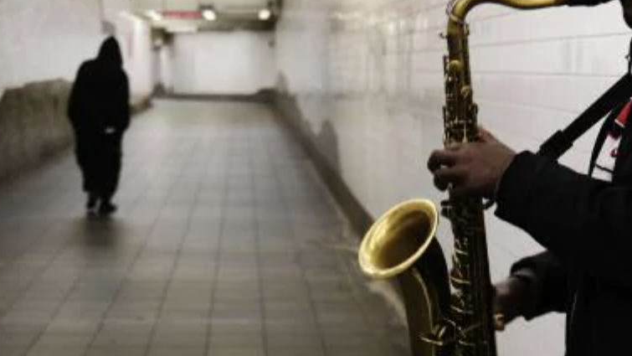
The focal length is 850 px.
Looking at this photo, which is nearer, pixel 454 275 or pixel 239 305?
pixel 454 275

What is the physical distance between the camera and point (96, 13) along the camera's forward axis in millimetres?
16396

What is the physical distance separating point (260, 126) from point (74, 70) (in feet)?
19.8

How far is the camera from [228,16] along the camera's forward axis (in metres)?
24.8

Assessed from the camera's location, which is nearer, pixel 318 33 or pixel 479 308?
pixel 479 308

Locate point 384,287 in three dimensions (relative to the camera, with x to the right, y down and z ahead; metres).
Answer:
(0.47, 0.76, 5.94)

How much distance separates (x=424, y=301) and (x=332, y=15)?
8.46m

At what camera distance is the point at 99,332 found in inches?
190

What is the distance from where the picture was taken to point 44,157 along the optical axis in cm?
1239

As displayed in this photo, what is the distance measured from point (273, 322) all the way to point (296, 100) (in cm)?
1181

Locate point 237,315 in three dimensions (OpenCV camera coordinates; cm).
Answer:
(-49, 85, 525)

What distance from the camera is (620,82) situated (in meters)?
1.48

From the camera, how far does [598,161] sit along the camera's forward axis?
173 cm

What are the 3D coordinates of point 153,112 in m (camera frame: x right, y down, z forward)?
(-4.53, -1.82, 23.59)

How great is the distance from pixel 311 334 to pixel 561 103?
8.02 feet

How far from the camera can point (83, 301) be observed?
5.40 meters

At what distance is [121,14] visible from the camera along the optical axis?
19.7 meters

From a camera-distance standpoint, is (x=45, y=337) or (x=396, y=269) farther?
(x=45, y=337)

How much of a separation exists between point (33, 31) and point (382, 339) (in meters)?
8.52

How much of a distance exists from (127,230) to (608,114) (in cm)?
641

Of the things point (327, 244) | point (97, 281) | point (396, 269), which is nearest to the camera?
point (396, 269)

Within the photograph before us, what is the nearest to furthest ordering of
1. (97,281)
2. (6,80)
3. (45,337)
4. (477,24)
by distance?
(477,24) < (45,337) < (97,281) < (6,80)

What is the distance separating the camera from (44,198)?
9260 millimetres
